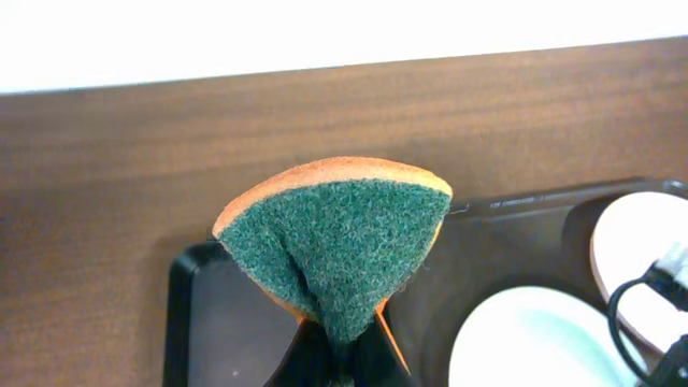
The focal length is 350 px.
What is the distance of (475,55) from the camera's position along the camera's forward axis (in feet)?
1.747

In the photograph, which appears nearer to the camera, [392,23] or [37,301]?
[37,301]

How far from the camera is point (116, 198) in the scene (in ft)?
1.249

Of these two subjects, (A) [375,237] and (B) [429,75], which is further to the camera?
(B) [429,75]

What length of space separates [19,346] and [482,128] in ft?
1.782

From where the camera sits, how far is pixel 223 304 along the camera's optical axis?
332 mm

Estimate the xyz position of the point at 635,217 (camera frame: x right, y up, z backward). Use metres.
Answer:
(0.334, -0.027, -0.398)

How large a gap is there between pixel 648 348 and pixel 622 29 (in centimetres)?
48.8

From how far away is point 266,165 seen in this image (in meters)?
0.414

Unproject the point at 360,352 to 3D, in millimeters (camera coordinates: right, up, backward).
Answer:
(3, -32, -71)

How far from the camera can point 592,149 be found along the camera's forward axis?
1.506 feet

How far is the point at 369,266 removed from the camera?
8.0 cm

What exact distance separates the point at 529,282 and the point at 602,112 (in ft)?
0.986

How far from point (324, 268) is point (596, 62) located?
65.1cm

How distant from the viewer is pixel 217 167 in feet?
1.338

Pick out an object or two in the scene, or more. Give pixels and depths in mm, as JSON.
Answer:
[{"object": "smeared plate", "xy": [516, 349], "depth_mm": 329}]

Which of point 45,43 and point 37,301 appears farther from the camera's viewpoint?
point 45,43

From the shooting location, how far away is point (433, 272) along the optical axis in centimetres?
36.5
